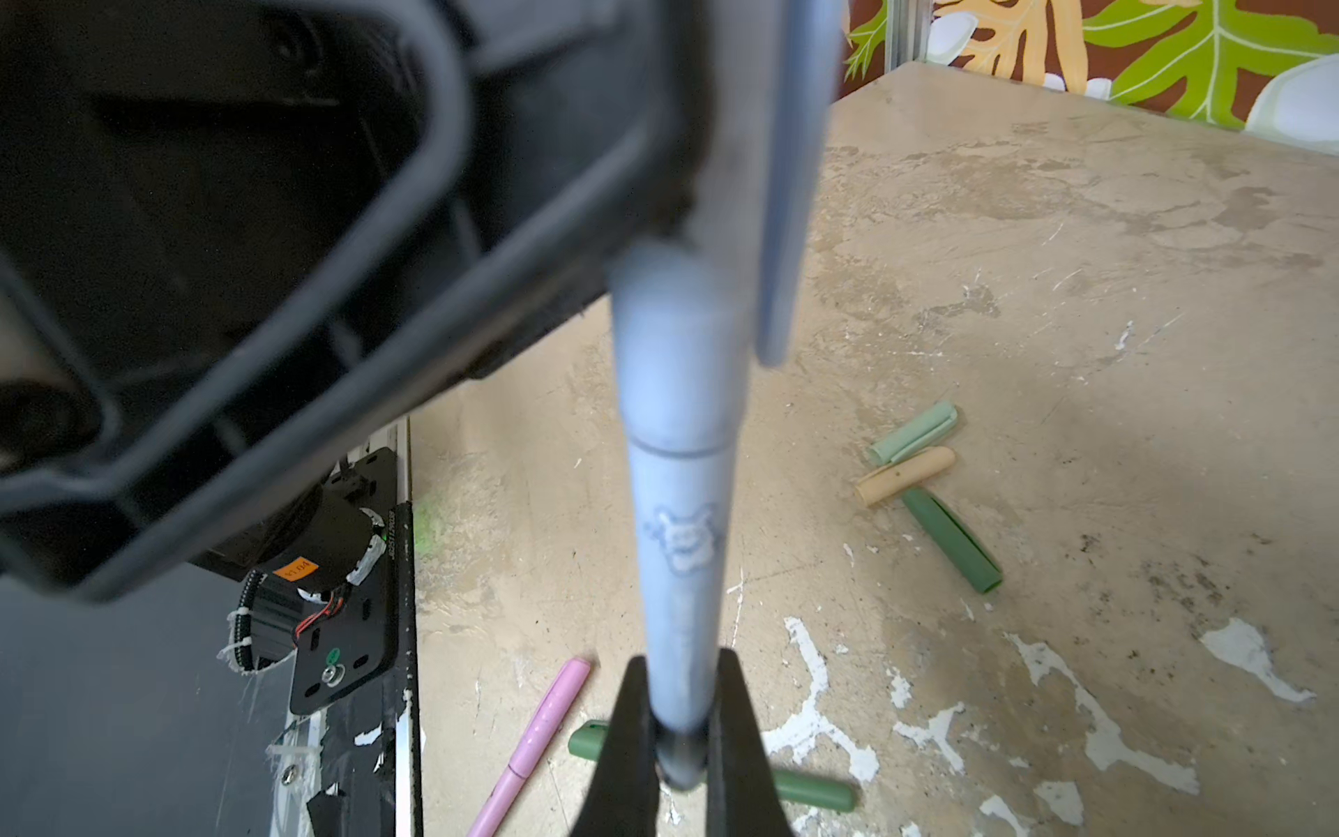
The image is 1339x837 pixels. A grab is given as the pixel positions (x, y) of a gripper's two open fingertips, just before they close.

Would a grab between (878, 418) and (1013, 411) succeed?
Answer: No

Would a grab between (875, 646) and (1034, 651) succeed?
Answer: No

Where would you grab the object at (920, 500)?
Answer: [[842, 471], [964, 458]]

